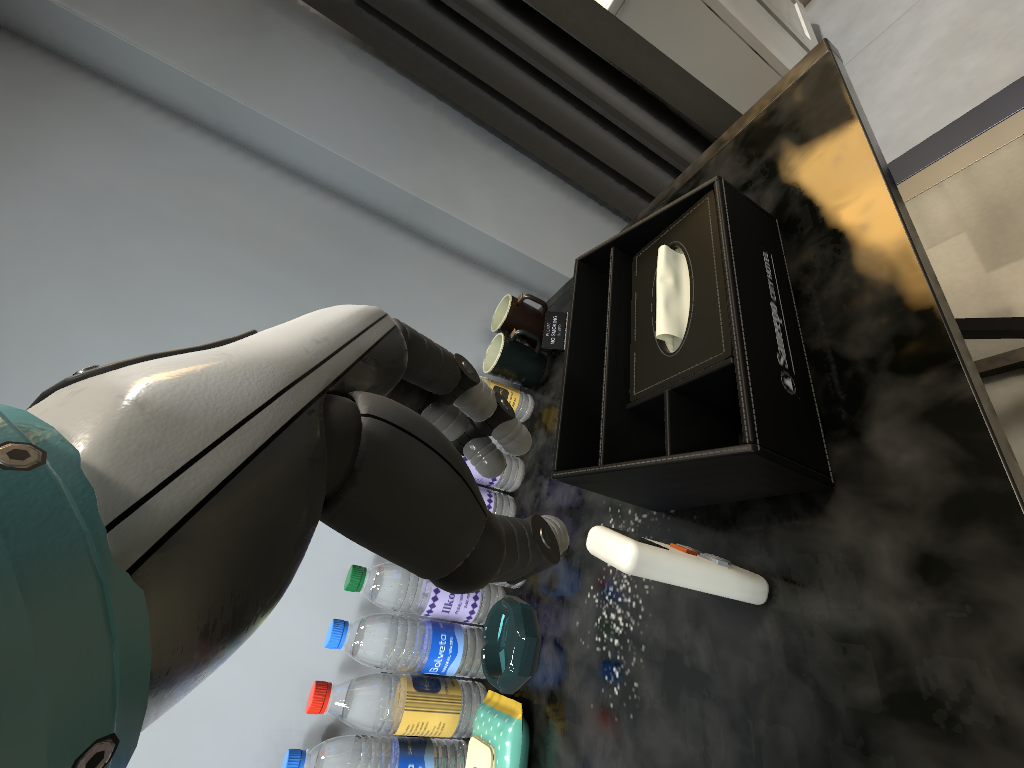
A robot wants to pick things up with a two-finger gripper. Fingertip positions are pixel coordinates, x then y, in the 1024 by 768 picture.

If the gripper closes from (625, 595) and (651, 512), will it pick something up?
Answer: Yes

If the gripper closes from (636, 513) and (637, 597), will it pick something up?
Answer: Yes

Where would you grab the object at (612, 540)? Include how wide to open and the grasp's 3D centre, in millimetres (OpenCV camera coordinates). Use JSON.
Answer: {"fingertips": [[633, 587], [648, 523]], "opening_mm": 43, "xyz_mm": [89, 118, 286]}

